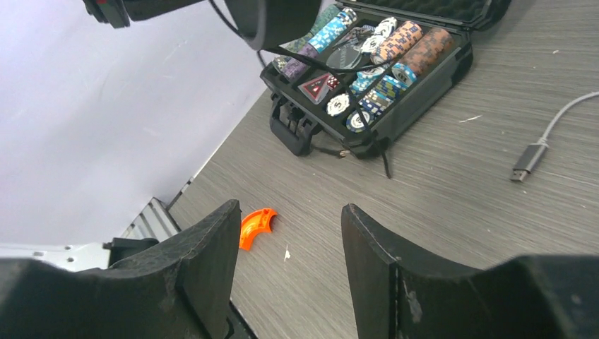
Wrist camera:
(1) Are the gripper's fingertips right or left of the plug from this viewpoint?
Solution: left
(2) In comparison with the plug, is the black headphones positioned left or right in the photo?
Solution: left
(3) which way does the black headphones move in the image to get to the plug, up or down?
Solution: down
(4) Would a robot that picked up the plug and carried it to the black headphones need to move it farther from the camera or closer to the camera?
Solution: closer
